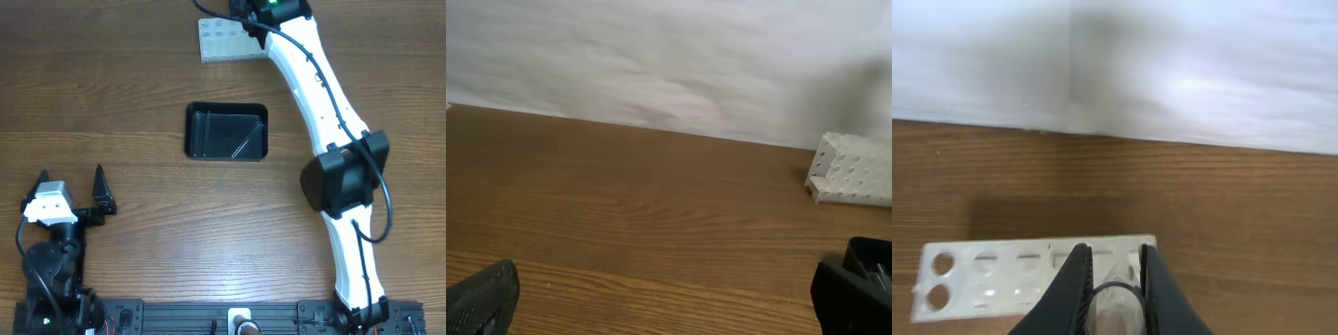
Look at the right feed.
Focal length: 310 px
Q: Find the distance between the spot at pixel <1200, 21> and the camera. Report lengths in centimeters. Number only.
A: 23.2
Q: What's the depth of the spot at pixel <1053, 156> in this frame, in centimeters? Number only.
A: 36.2
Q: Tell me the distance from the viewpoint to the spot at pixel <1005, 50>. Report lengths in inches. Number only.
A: 10.4
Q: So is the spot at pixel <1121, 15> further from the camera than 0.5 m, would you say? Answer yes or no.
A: no
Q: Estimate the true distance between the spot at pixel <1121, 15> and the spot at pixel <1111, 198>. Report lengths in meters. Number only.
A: 0.194
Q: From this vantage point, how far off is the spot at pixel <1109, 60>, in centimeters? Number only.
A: 27.1
